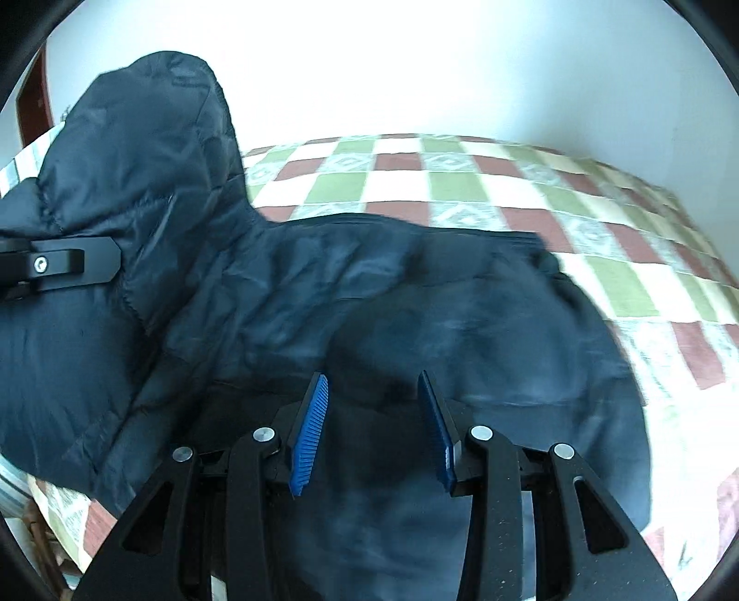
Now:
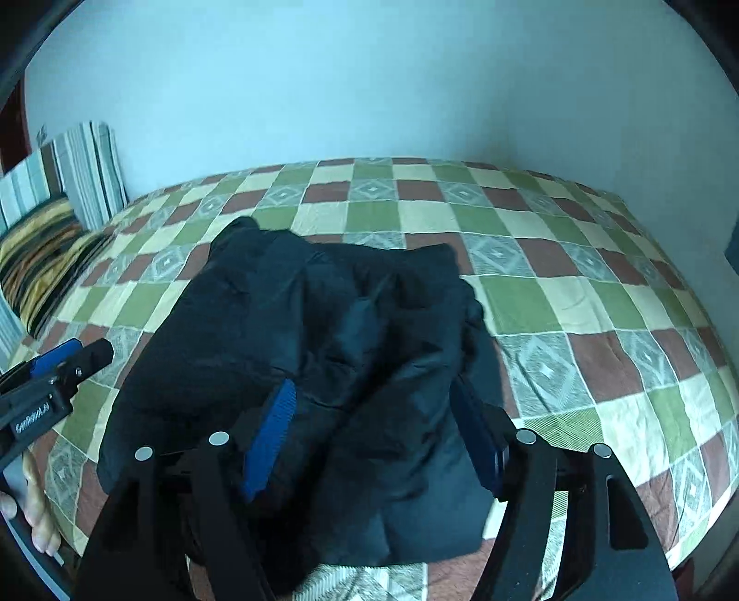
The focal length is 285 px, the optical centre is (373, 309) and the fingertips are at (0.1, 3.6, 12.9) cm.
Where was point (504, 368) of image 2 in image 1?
[623, 353]
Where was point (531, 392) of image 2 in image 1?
[651, 379]
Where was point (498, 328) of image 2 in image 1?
[613, 311]
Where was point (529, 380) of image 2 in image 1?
[648, 366]
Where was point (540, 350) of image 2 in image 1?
[650, 335]
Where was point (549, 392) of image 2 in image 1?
[664, 380]
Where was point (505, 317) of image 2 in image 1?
[615, 300]
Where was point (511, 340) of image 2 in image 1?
[625, 324]
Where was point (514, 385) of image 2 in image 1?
[635, 371]
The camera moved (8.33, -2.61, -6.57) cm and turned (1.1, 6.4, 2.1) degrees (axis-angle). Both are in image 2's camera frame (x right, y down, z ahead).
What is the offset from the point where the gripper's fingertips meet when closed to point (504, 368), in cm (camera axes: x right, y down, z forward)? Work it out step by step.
In image 1: (623, 353)
Lens distortion: too large to triangulate
Depth ≈ 28.5 cm
Right of the camera ≈ 14.4 cm
Down from the camera ≈ 6.5 cm
From the fingertips = (right, down, depth) - fingertips = (14.4, 6.5, 28.5) - (0.1, 3.6, 12.9) = (14.3, 2.9, 15.6) cm
Between the fingers? no
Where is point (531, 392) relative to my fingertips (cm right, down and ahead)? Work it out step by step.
In image 1: (651, 379)
Lens distortion: too large to triangulate
Depth ≈ 26.1 cm
Right of the camera ≈ 16.8 cm
Down from the camera ≈ 8.8 cm
From the fingertips = (right, down, depth) - fingertips = (16.8, 8.8, 26.1) - (0.1, 3.6, 12.9) = (16.7, 5.2, 13.2) cm
Between the fingers? no
